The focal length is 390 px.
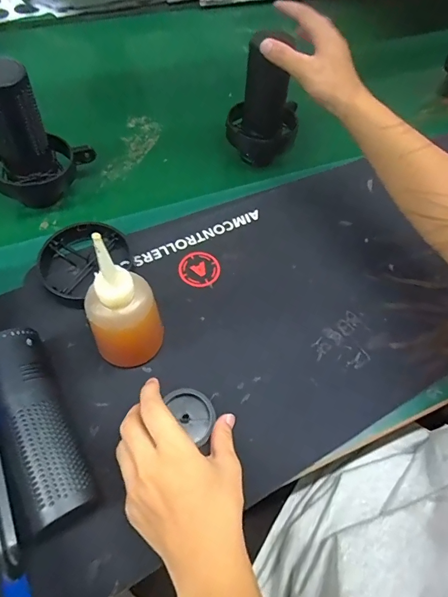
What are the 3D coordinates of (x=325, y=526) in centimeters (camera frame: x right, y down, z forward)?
(10.9, 24.3, 43.3)

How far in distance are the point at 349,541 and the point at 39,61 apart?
0.965 m

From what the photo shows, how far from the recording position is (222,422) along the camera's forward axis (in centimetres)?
36.0

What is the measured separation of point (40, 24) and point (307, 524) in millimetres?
932

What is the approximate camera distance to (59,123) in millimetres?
912

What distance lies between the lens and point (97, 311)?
32.8 cm

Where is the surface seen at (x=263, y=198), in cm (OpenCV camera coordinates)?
(5.3, -13.5, 51.5)

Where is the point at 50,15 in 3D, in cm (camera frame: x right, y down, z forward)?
(-33.2, -54.4, 72.0)

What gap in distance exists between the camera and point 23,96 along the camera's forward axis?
39.0 centimetres

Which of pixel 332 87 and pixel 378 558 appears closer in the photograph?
pixel 378 558

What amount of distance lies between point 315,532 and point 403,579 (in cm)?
12.7

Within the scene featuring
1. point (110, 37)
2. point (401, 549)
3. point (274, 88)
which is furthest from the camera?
point (110, 37)

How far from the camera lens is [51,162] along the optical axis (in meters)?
0.450

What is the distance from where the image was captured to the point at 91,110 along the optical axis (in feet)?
3.018

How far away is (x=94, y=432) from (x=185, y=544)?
136 millimetres

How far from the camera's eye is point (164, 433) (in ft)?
0.992

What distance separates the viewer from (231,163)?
0.570 metres

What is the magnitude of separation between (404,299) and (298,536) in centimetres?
29.2

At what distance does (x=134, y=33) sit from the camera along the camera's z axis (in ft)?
2.558

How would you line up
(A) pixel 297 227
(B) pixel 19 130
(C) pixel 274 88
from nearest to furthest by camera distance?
1. (B) pixel 19 130
2. (C) pixel 274 88
3. (A) pixel 297 227

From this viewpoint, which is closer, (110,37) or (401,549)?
(401,549)

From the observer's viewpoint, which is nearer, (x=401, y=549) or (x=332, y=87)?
(x=401, y=549)

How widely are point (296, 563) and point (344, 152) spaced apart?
53.2 cm
